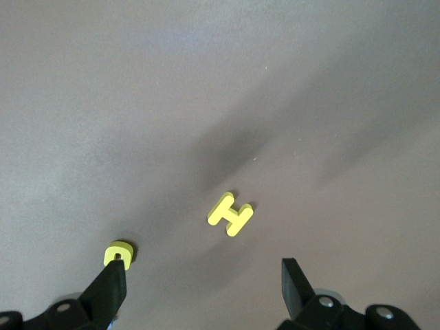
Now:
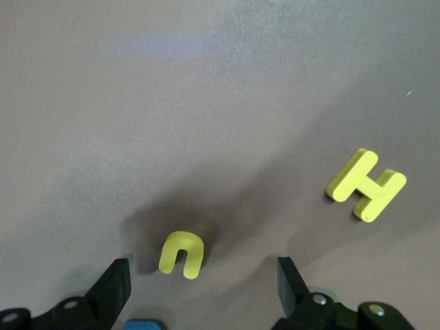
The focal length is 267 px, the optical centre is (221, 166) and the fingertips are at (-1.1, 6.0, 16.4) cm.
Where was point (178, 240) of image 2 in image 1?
[115, 248]
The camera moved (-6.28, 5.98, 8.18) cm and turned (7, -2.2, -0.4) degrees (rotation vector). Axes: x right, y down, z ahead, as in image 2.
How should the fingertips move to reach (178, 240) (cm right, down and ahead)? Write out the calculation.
Same point in image 1: (115, 248)
Lens distortion: small
With the camera's turn undone = (115, 248) rotated by (-7, 2.2, 0.4) degrees = (121, 283)
Parallax in x = 121 - 178 = -57 px
Pixels from centre = 121 - 221 = -100 px
Depth = (focal length * move right - pixels from centre * move ahead) / parallax = (267 * (-6.28) - (-100) * 8.18) / (-57) = (-1676.76 - (-818)) / (-57) = -858.76 / (-57) = 15.1 cm
Right of the camera = (x - centre x) * depth / focal length = (178 - 221) * 15.1 / 267 = -2.4 cm
Down from the camera = (y - centre y) * depth / focal length = (240 - 166) * 15.1 / 267 = 4.2 cm
Offset = (right, down, depth) - fingertips = (-2.4, 4.2, 15.1) - (-1.1, 6.0, 16.4) = (-1.3, -1.8, -1.3) cm
Between the fingers? no
